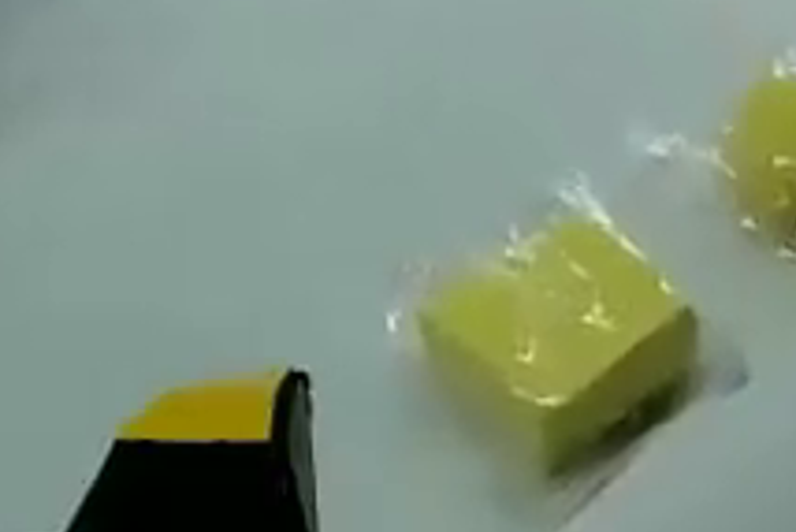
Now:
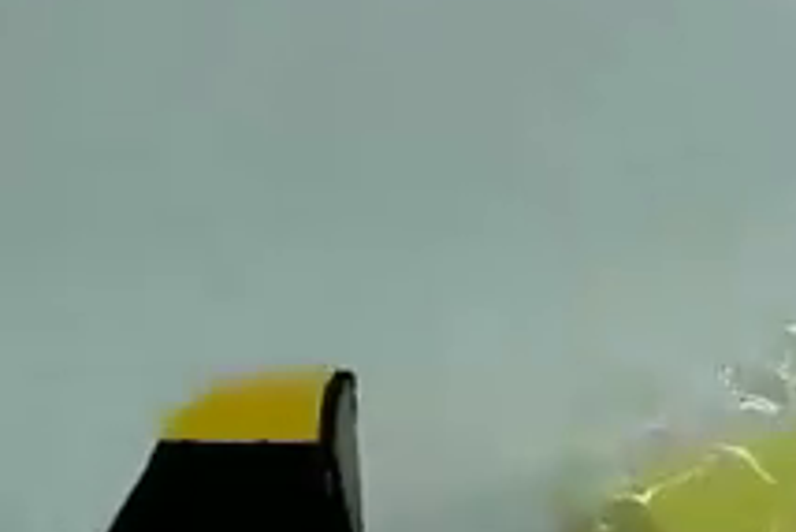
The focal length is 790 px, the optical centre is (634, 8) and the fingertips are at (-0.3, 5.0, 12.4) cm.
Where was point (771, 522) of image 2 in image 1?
[519, 308]
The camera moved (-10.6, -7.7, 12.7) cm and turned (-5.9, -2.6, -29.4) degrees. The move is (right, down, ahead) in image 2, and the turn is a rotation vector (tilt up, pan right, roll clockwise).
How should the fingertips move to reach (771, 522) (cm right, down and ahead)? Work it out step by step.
Match in image 1: (519, 308)
Lens distortion: too large to triangulate
Depth ≈ 16.4 cm
Right of the camera ≈ 3.4 cm
Down from the camera ≈ 12.8 cm
Offset = (right, down, depth) − fingertips = (3.4, 12.8, 16.4) − (-0.3, 5.0, 12.4) = (3.7, 7.8, 4.0) cm
Would closing now pinch that exact spot? no
